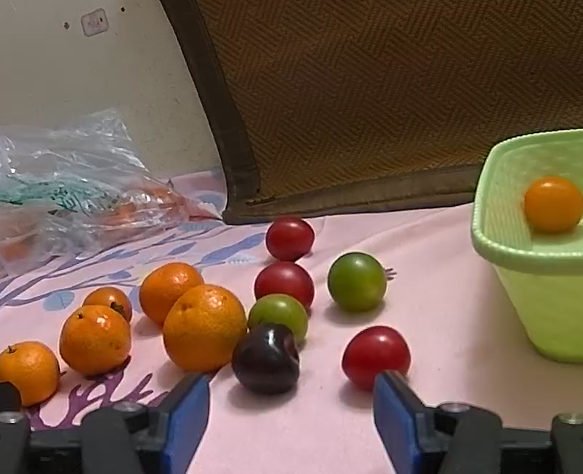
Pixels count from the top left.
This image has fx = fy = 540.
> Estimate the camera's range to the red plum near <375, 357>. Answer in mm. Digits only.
197
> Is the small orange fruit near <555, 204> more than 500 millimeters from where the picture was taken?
No.
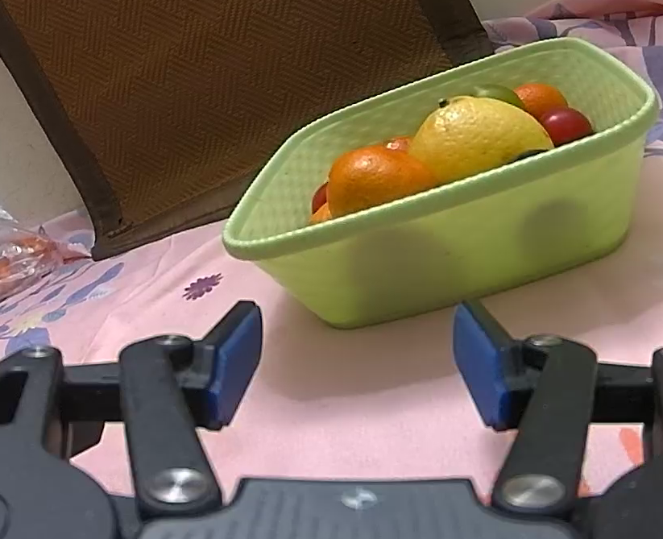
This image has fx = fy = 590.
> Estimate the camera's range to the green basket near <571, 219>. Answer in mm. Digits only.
196
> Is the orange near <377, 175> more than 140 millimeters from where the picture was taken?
Yes.
